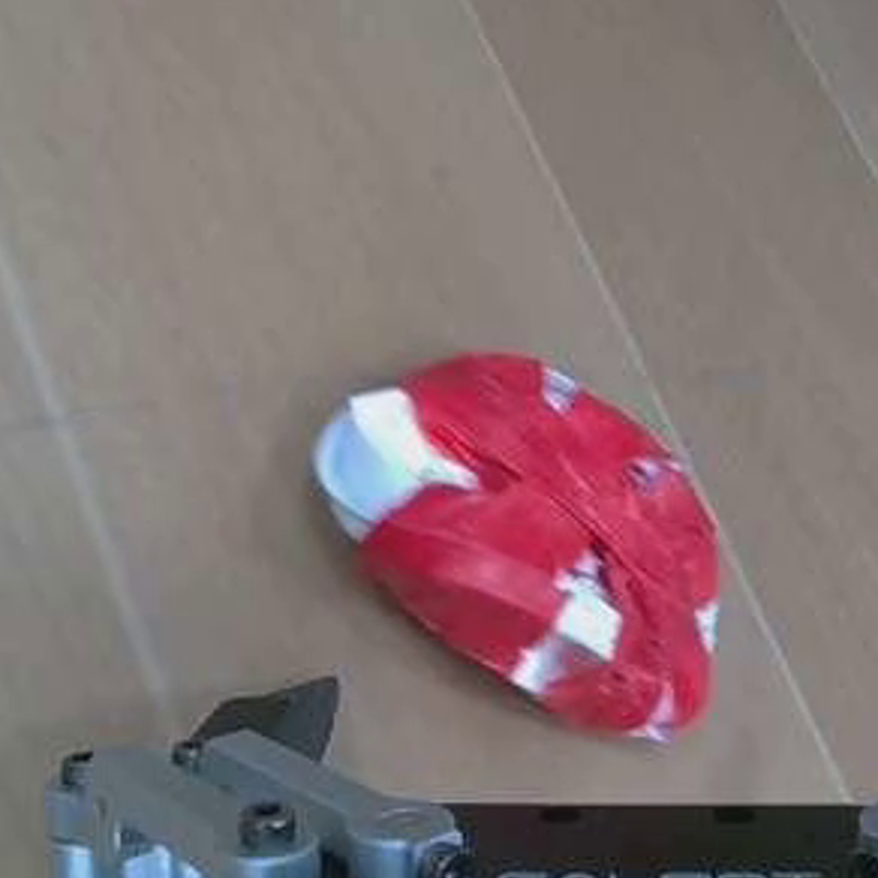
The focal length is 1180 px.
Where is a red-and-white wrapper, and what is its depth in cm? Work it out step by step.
Location: (509, 506)
Edge pixels: (346, 401), (711, 645)
Apparent size = sqrt((711 - 346)^2 + (645 - 401)^2) = 439 px
Actual size ≈ 9.1 cm
Depth = focal length * actual size / apparent size = 1180 * 9.1 / 439 = 24.5 cm
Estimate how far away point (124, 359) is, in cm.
22.9
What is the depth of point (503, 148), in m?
0.307
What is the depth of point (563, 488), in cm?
23.2
